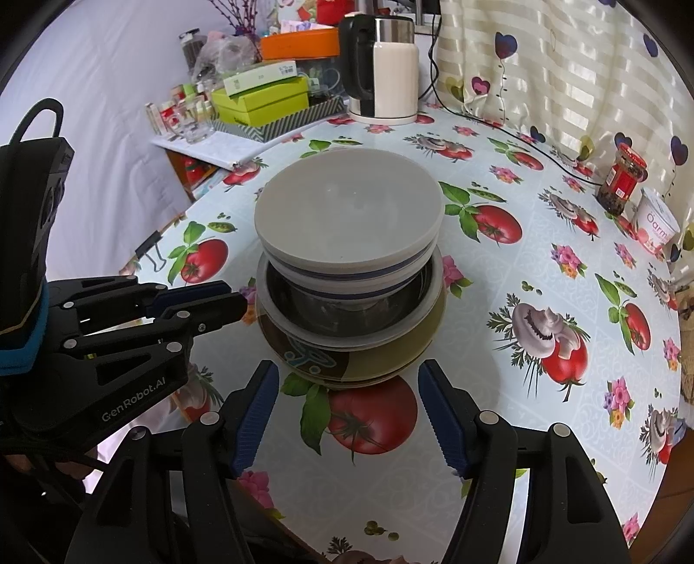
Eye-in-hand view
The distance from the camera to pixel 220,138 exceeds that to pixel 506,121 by 7 cm.
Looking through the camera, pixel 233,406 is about 8 cm away.
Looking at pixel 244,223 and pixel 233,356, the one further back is pixel 244,223.
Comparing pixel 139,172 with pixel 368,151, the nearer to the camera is pixel 368,151.
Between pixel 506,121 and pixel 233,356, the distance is 69 cm.
